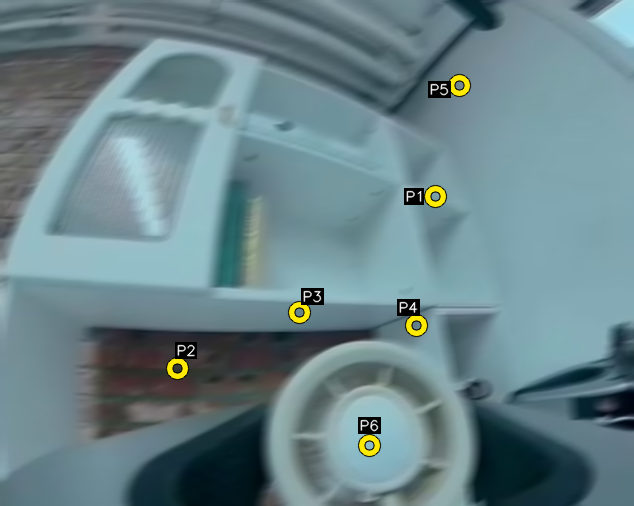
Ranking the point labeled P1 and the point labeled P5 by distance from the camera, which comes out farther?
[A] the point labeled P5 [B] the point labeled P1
[A] the point labeled P5
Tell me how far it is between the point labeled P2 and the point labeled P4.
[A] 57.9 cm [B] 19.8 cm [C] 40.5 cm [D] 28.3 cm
[A] 57.9 cm
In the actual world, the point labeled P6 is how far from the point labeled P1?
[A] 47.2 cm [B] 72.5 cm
[B] 72.5 cm
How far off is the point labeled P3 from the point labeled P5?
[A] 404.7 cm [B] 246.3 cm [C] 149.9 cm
[C] 149.9 cm
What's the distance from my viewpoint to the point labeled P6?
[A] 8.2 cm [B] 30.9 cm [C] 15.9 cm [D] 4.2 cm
[D] 4.2 cm
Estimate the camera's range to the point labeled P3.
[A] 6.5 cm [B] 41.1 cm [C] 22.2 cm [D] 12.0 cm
[B] 41.1 cm
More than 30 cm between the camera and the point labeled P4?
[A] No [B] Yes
[B] Yes
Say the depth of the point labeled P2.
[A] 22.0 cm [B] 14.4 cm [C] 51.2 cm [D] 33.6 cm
[C] 51.2 cm
